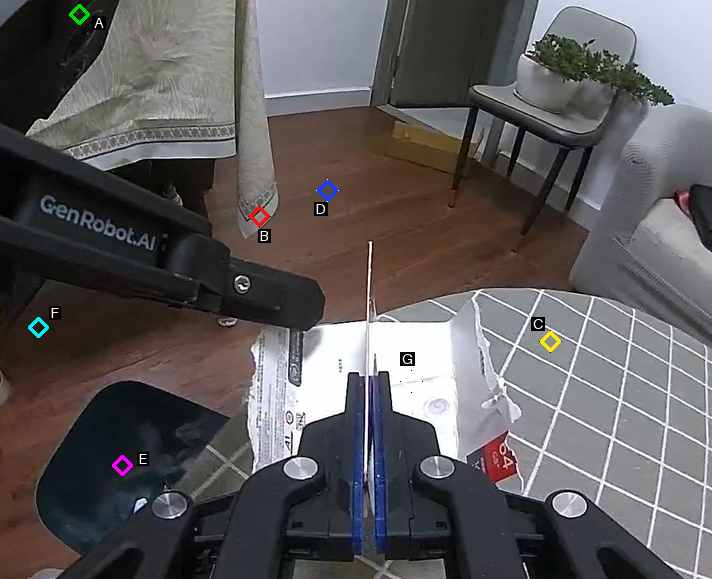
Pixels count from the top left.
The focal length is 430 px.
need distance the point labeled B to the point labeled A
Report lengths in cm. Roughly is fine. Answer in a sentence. The distance of the point labeled B from the point labeled A is about 59 cm.
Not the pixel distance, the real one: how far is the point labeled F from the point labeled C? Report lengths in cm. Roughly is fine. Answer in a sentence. As the crow flies, the point labeled F to the point labeled C is 105 cm.
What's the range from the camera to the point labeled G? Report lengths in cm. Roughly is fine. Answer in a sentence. The point labeled G appears at a camera distance of 14 cm.
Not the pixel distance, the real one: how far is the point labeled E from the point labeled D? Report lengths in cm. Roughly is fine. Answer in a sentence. A string stretched from the point labeled E to the point labeled D would measure 118 cm.
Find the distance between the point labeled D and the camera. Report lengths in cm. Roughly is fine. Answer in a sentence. The range from the camera to the point labeled D is 146 cm.
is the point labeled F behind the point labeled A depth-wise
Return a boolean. True
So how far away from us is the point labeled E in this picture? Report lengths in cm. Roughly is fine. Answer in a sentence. The estimated depth of the point labeled E from the camera is 44 cm.
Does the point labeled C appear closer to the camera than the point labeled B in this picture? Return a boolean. True
